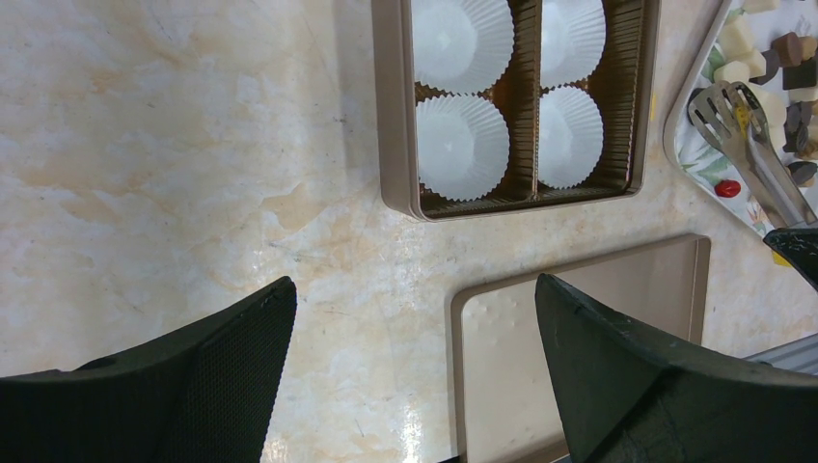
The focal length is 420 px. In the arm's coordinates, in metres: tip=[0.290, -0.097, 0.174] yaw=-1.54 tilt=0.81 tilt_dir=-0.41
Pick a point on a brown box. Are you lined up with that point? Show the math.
Brown box: pixel (617, 86)
Where the gripper would land if lowered vertically: (323, 226)
Error right in the image ≈ 0.229 m
Error up in the image ≈ 0.105 m
Image right, in the arm's axes = (cos(yaw), sin(yaw)) = (cos(-1.54), sin(-1.54)) = (0.031, -1.000)
Image up, in the arm's axes = (-sin(yaw), cos(yaw)) = (1.000, 0.031)
Move = error right × image right + error up × image up = 0.229 × (0.031, -1.000) + 0.105 × (1.000, 0.031) = (0.112, -0.226) m
New position = tip + move = (0.290, -0.097) + (0.112, -0.226) = (0.402, -0.323) m
Distance to move = √(0.112² + (-0.226)²) = 0.252 m
Lined up (within 0.02 m)? 0.252 ≥ 0.02, so no
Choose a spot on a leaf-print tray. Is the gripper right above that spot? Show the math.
Leaf-print tray: pixel (705, 164)
Where the gripper would land if lowered vertically: (323, 226)
Error right in the image ≈ 0.407 m
Error up in the image ≈ 0.044 m
Image right, in the arm's axes = (cos(yaw), sin(yaw)) = (cos(-1.54), sin(-1.54)) = (0.031, -1.000)
Image up, in the arm's axes = (-sin(yaw), cos(yaw)) = (1.000, 0.031)
Move = error right × image right + error up × image up = 0.407 × (0.031, -1.000) + 0.044 × (1.000, 0.031) = (0.057, -0.406) m
New position = tip + move = (0.290, -0.097) + (0.057, -0.406) = (0.347, -0.503) m
Distance to move = √(0.057² + (-0.406)²) = 0.410 m
Lined up (within 0.02 m)? 0.410 ≥ 0.02, so no
